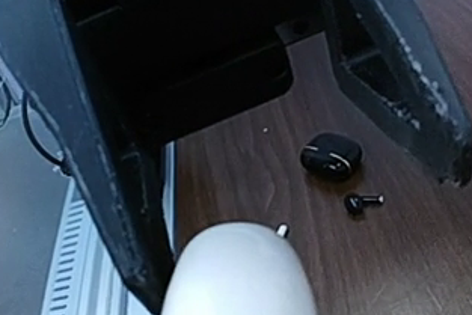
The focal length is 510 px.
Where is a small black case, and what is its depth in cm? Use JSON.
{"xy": [332, 157], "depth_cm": 44.0}
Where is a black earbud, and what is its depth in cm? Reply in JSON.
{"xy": [356, 202], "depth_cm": 40.8}
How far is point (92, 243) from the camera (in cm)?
47.2
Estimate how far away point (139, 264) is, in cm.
8.0
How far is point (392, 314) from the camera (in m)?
0.321
